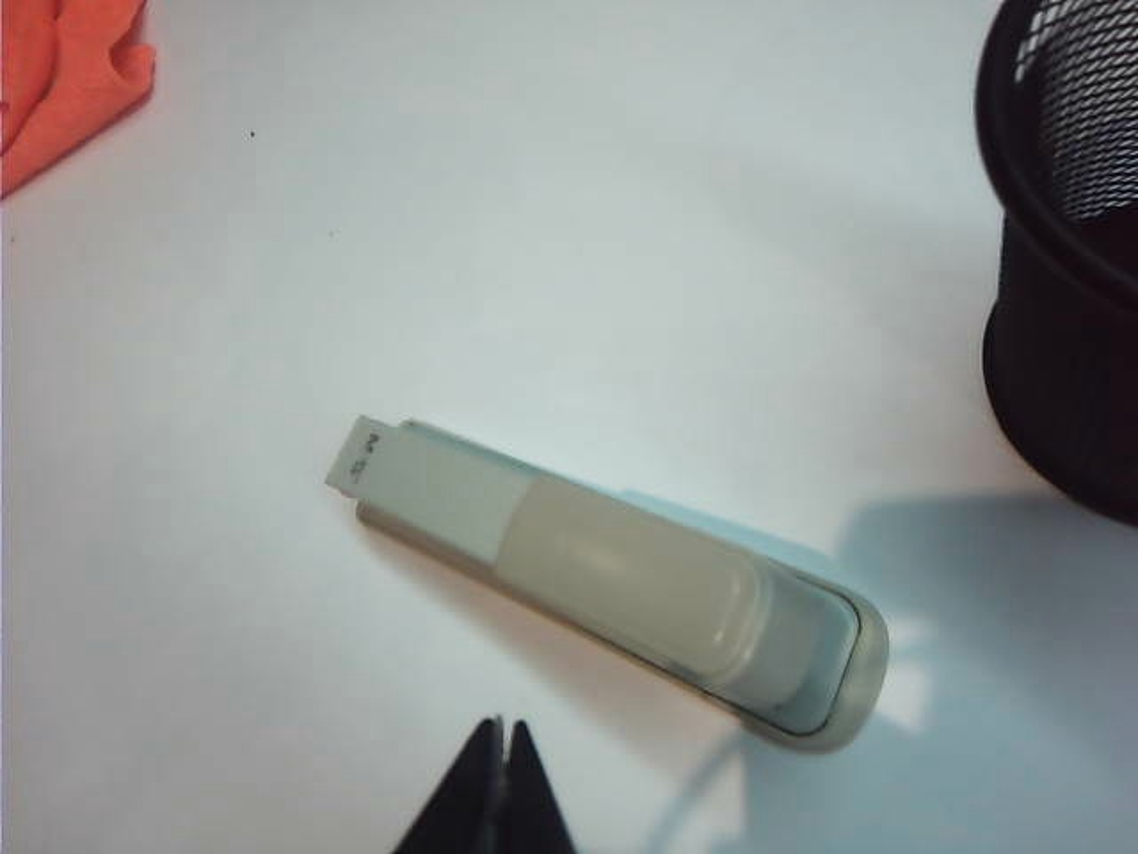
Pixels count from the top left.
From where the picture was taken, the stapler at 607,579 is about 16.7 centimeters away.
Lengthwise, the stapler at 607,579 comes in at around 16.2 centimeters.
